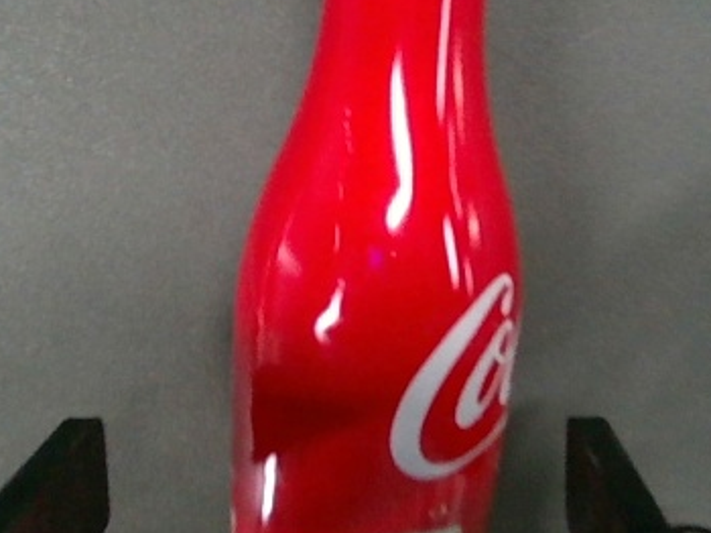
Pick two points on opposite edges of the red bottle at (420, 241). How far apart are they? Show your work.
Real span: about 4.4 cm
Edge pixels: (248, 234), (516, 246)
Span in the image = sqrt((516 - 248)^2 + (246 - 234)^2) = 268 px
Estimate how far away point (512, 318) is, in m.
0.128
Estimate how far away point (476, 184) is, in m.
0.122
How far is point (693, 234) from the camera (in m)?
0.167
